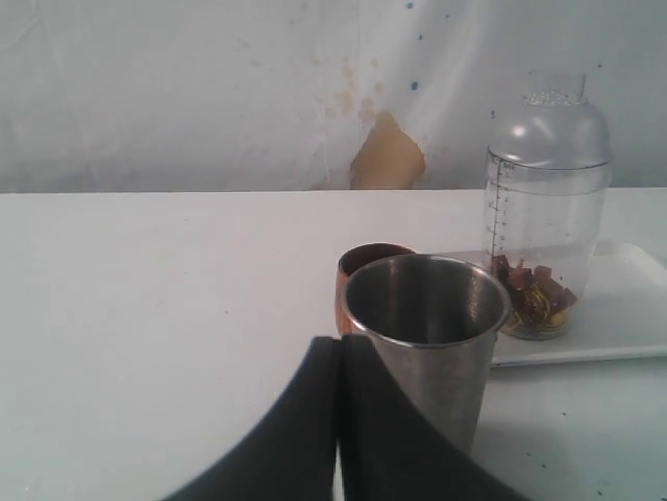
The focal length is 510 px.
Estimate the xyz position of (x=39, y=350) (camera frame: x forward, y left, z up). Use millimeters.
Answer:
(465, 263, -110)

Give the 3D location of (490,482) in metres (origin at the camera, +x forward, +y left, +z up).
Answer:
(0.064, -0.019, -0.031)

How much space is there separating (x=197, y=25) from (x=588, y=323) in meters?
0.62

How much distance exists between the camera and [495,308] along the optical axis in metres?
0.29

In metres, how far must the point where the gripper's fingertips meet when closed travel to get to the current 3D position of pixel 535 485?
0.25

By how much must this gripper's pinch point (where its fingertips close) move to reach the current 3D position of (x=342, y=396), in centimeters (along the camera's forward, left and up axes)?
(-2.2, 0.0, 0.0)

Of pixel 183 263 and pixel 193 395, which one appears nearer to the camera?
pixel 193 395

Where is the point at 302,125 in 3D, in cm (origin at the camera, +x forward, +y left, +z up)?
(78.6, 4.5, 15.6)

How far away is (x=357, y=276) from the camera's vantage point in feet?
1.04

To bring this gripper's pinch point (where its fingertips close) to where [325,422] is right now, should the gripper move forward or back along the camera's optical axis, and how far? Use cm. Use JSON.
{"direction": "back", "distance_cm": 3.9}

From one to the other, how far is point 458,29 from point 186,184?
0.48 meters

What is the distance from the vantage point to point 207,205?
2.478 feet

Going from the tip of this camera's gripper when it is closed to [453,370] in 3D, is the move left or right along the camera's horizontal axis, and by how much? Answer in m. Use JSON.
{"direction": "right", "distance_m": 0.059}

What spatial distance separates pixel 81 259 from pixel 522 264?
0.50 m

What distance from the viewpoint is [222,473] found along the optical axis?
0.214 ft

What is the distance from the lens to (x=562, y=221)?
0.39 metres

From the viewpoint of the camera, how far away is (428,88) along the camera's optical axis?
0.73 meters

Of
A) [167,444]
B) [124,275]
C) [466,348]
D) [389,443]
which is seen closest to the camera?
[389,443]

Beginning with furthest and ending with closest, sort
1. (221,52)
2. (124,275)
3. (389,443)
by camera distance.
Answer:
(221,52) → (124,275) → (389,443)

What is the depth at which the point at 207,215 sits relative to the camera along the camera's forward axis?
2.372 ft

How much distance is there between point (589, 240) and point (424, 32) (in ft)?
1.33

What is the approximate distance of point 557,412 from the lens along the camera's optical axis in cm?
35.6

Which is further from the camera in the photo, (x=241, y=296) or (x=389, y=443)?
(x=241, y=296)

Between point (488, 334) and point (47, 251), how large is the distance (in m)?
0.58

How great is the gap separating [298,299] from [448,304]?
218 millimetres

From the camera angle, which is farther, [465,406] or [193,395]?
[193,395]

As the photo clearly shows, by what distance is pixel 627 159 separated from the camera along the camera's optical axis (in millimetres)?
745
